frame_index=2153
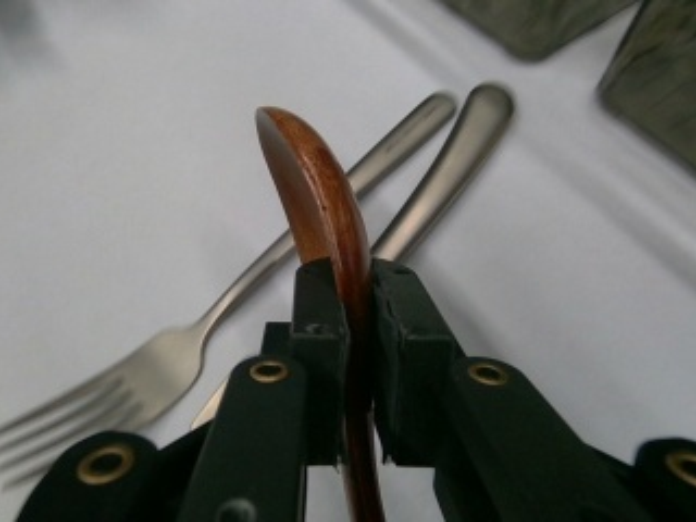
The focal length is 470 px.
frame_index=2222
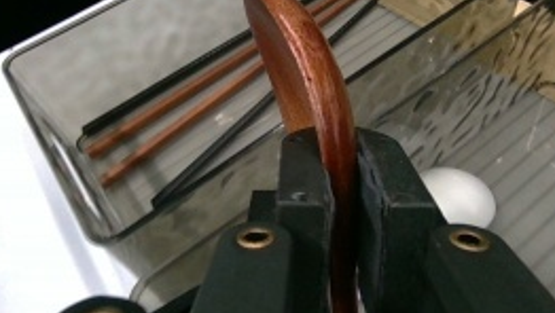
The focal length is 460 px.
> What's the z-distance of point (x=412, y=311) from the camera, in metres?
0.075 m
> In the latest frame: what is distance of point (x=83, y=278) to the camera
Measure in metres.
0.256 m
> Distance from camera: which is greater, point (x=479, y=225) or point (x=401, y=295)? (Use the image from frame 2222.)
point (x=479, y=225)
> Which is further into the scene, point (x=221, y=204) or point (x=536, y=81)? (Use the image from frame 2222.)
point (x=536, y=81)
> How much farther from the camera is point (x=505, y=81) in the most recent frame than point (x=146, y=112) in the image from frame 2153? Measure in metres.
0.038 m
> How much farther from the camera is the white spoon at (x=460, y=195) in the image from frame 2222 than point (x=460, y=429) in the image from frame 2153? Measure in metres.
0.160 m
